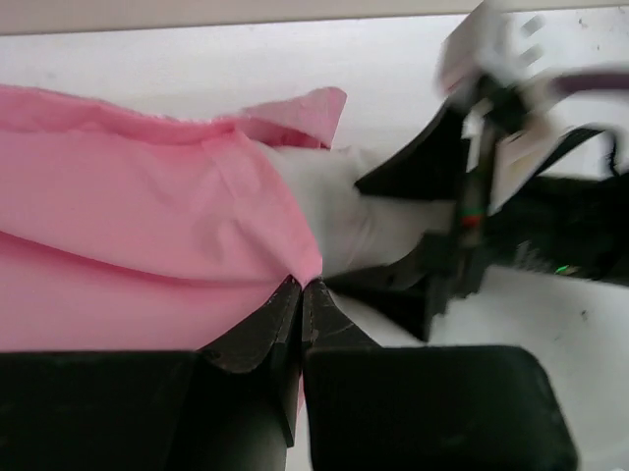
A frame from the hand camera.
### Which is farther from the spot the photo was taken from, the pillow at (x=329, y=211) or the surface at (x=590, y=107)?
surface at (x=590, y=107)

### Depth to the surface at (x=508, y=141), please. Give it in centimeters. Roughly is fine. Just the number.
17

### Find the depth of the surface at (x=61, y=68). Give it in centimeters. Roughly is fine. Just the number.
37

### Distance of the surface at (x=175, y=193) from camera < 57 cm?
yes

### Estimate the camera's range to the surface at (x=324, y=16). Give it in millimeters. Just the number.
446

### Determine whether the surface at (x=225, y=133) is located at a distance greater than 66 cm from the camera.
no

